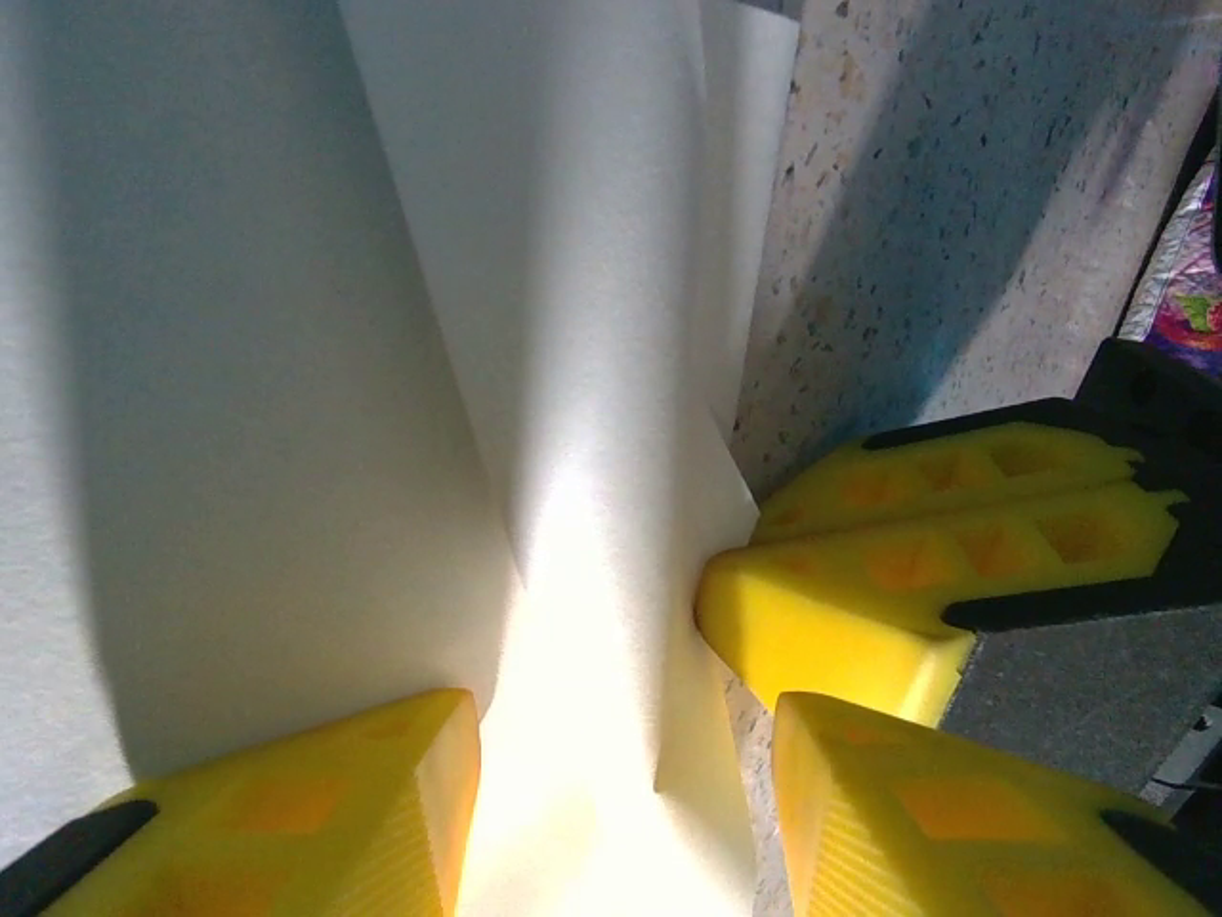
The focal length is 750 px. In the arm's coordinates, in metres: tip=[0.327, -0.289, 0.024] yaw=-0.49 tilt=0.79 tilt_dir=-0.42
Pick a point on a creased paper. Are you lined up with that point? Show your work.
Creased paper: pixel (289, 383)
Spot straight below the gripper: (556, 682)
Error right in the image ≈ -0.027 m
Error up in the image ≈ 0.049 m
Image right, in the arm's axes = (cos(yaw), sin(yaw)) = (cos(-0.49), sin(-0.49)) = (0.882, -0.471)
Image up, in the arm's axes = (-sin(yaw), cos(yaw)) = (0.471, 0.882)
Move = error right × image right + error up × image up = -0.027 × (0.882, -0.471) + 0.049 × (0.471, 0.882) = (-0.001, 0.056) m
Target = tip + move = (0.327, -0.289) + (-0.001, 0.056) = (0.326, -0.233) m
Distance to move = √((-0.001)² + 0.056²) = 0.056 m
Lined up (within 0.02 m)? 0.056 ≥ 0.02, so no
